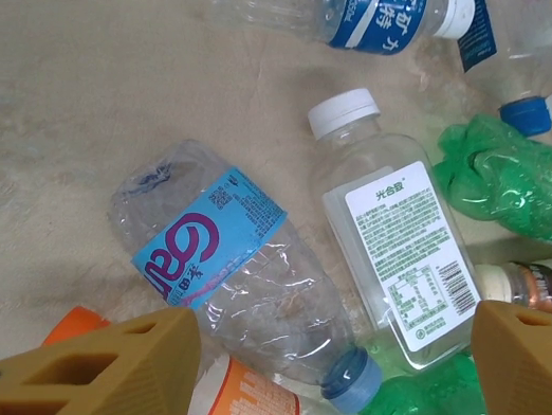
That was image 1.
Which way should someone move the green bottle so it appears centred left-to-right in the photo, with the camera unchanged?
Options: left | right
left
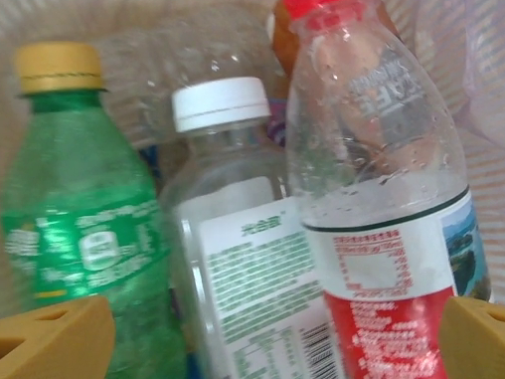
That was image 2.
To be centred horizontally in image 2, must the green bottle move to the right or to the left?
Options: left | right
right
